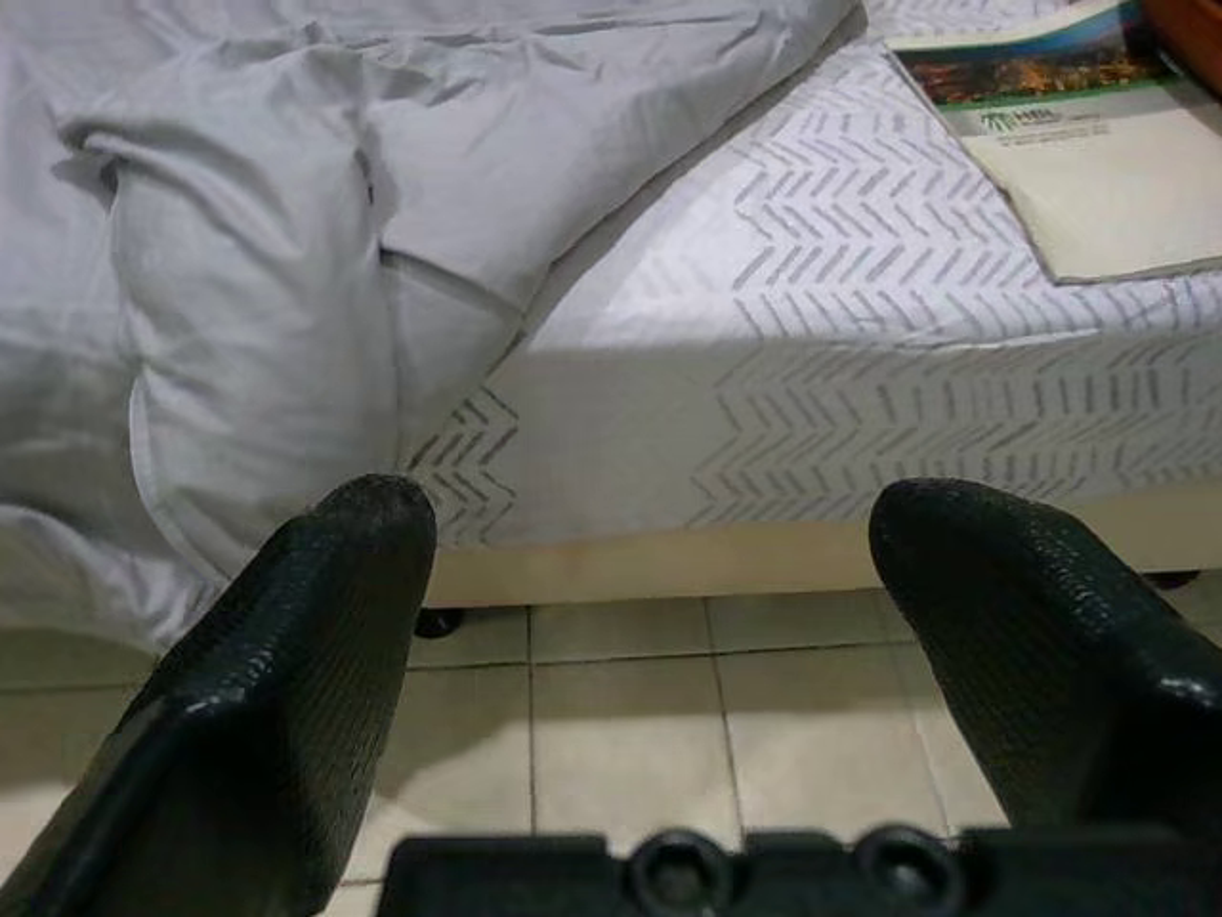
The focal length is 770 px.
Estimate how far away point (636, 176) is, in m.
0.45
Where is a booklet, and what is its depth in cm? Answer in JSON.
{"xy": [1096, 138], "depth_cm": 52.7}
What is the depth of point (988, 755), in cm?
7.8
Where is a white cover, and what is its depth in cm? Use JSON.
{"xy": [821, 316], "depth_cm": 44.9}
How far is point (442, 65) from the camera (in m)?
0.48
